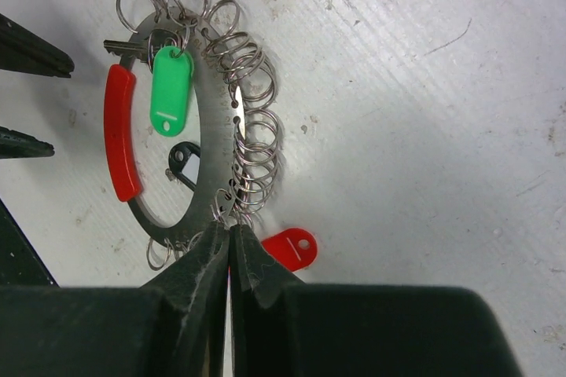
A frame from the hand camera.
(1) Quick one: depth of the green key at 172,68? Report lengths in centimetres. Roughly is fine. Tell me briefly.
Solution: The green key at 172,68 appears at a camera distance of 18cm.
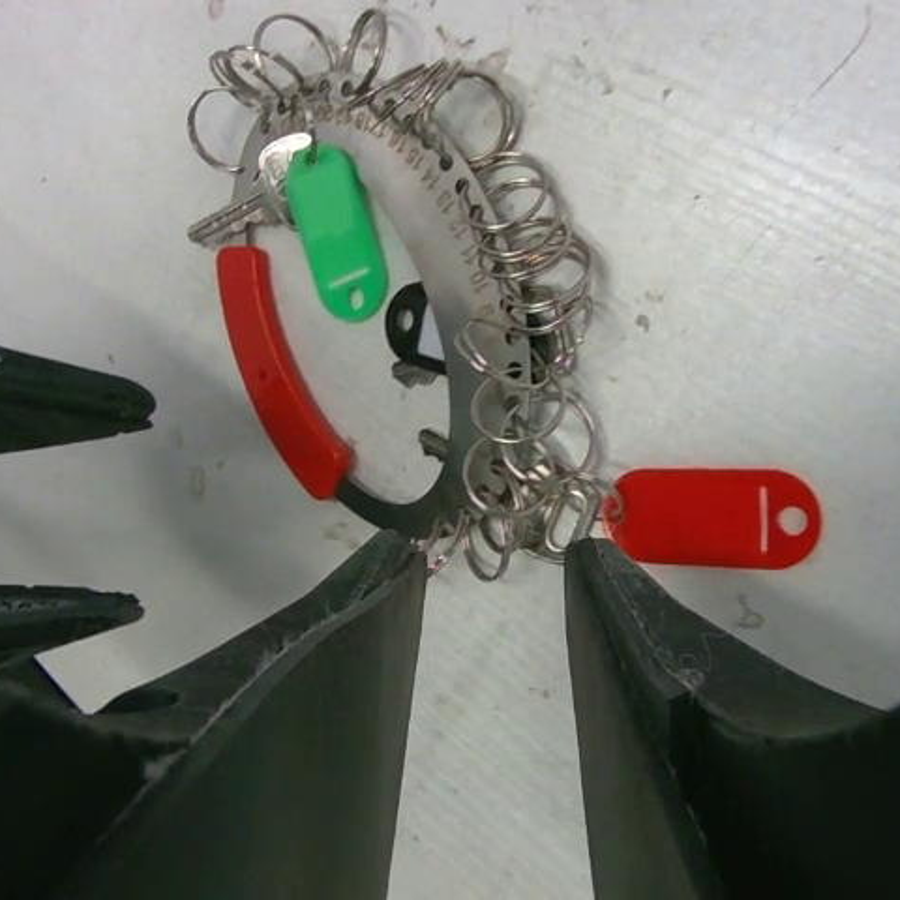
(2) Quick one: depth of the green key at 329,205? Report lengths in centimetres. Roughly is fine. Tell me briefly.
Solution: The green key at 329,205 appears at a camera distance of 22cm.
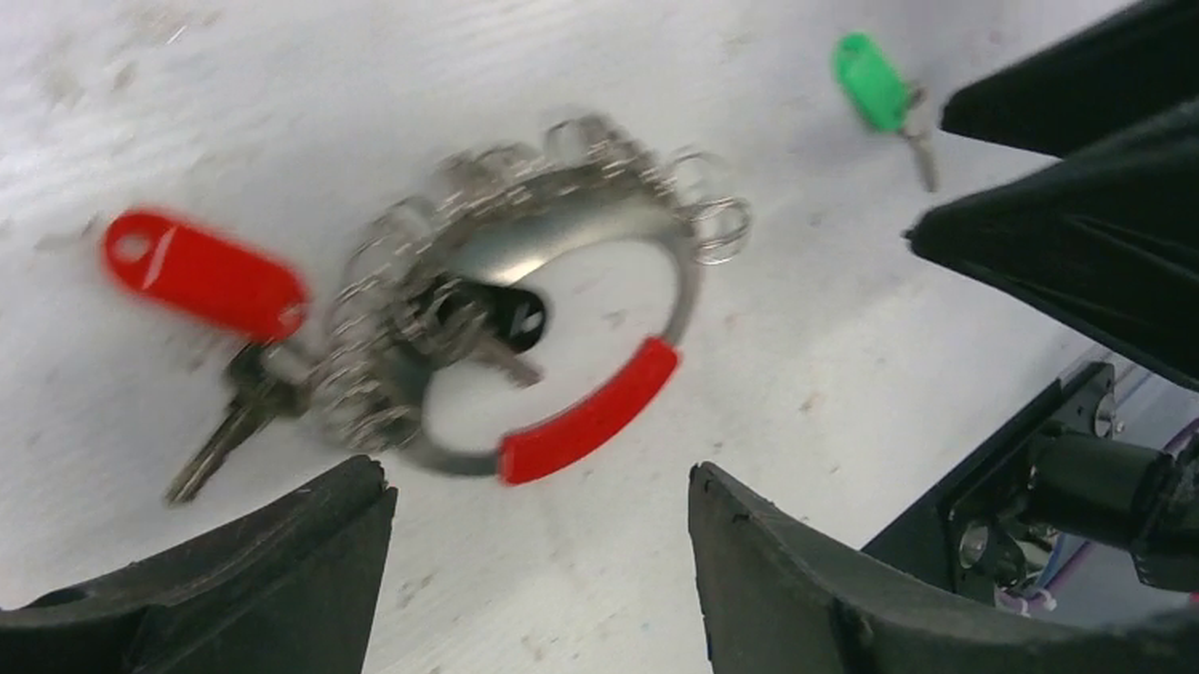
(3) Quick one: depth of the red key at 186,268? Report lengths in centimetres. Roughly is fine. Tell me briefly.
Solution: The red key at 186,268 appears at a camera distance of 17cm.
